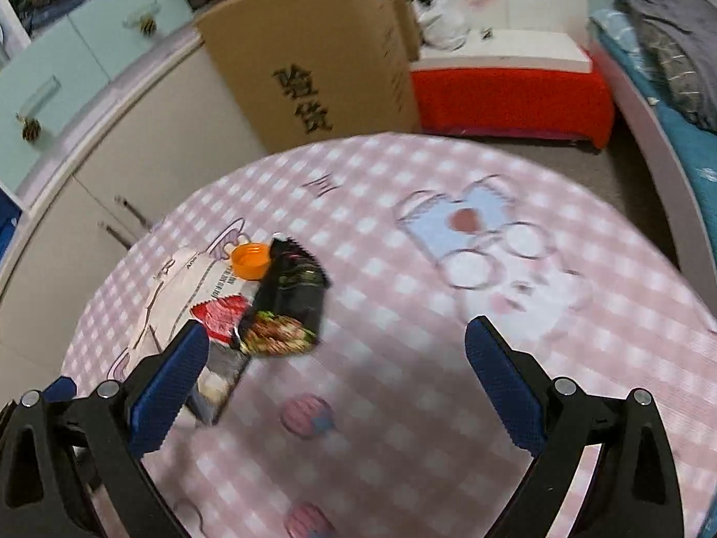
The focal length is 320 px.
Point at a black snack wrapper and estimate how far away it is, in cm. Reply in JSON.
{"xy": [282, 322], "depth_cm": 17.2}
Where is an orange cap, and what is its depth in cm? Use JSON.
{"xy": [250, 258], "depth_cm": 21.1}
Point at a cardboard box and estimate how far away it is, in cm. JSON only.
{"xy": [408, 26], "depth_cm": 90.2}
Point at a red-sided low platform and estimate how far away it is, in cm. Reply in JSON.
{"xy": [460, 101], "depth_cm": 101.9}
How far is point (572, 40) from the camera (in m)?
0.890
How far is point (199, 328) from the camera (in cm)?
10.2
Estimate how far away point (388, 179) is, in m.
0.237
